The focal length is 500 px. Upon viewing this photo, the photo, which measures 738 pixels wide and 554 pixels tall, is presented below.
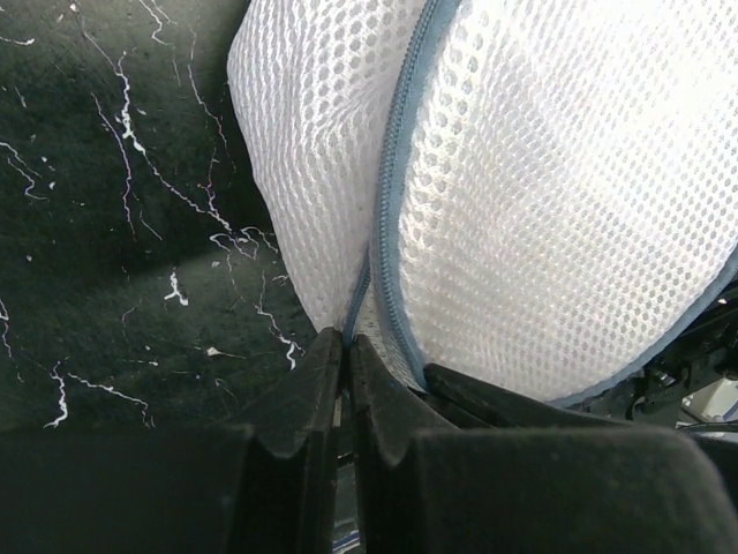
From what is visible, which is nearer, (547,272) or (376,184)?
(376,184)

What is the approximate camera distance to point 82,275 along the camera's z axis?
189 mm

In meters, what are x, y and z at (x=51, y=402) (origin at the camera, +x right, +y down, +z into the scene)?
(-0.135, 0.053, 0.204)

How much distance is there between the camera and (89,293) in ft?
0.63

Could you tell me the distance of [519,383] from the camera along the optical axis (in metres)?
0.17

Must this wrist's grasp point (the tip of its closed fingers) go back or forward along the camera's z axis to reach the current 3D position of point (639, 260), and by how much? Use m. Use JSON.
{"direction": "forward", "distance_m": 0.021}

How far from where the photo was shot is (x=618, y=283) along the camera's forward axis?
17.0 cm

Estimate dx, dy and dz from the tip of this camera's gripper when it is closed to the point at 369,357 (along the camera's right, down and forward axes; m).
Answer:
(0.008, 0.000, -0.031)

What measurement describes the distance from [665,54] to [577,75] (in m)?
0.03

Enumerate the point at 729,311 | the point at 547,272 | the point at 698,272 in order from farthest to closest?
the point at 729,311 → the point at 698,272 → the point at 547,272

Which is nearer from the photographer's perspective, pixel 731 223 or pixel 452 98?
pixel 452 98

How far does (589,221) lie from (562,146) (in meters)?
0.03

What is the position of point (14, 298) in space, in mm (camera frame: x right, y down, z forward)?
(-135, 8, 183)

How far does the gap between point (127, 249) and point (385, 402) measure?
0.14m

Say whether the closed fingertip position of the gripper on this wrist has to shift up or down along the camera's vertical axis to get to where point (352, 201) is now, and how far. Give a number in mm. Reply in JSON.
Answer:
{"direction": "up", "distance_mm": 38}

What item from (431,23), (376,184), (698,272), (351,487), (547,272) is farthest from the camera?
(351,487)

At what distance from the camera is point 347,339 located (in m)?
0.13

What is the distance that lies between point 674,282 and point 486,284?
0.08m

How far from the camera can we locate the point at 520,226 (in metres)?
0.15

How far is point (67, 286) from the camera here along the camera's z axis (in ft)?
0.62

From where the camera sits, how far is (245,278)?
0.22 m

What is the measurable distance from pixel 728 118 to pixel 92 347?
249 millimetres

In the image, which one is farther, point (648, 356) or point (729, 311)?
point (729, 311)

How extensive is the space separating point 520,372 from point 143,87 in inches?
6.40

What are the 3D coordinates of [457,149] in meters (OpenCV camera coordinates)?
(0.021, -0.030, 0.120)

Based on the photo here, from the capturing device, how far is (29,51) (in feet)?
0.51

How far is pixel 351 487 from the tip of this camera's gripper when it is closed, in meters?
0.19
